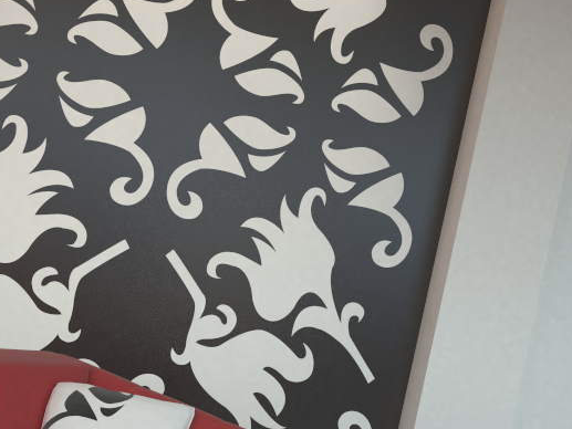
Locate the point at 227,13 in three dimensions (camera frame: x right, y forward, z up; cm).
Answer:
(-24, 403, 83)

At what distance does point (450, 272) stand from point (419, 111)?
2.33ft

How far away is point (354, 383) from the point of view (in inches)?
161

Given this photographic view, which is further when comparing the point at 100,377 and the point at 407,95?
the point at 407,95

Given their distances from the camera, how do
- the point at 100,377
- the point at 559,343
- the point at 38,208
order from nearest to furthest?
1. the point at 100,377
2. the point at 38,208
3. the point at 559,343

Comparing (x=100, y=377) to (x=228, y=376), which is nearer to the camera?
(x=100, y=377)

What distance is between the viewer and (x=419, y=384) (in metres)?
3.98

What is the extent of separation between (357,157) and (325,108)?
0.80 feet

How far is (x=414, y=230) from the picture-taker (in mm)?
4144

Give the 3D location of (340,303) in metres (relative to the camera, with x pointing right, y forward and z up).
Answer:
(0.23, 4.09, -0.37)

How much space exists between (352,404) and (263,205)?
2.97 feet

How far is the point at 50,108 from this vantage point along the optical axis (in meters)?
3.91

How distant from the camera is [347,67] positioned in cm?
411

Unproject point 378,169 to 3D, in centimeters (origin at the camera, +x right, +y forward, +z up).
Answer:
(39, 412, 19)

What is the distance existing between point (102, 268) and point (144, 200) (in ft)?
1.04

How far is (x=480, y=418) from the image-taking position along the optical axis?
13.0ft

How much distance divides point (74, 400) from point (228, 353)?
1371 mm

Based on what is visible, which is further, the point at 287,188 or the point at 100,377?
the point at 287,188

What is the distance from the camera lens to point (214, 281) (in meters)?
4.00

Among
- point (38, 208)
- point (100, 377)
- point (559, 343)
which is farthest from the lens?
point (559, 343)

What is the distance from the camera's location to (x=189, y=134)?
400cm

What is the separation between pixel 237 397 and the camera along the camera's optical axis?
13.2 feet

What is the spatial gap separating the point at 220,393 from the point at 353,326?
61 centimetres
